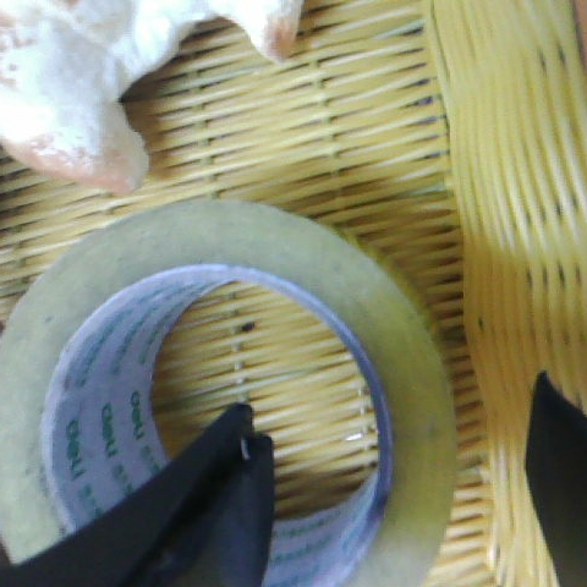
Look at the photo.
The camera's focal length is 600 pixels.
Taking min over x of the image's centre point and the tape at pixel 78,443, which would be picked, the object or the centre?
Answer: the object
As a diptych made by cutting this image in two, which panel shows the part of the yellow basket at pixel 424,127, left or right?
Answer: right
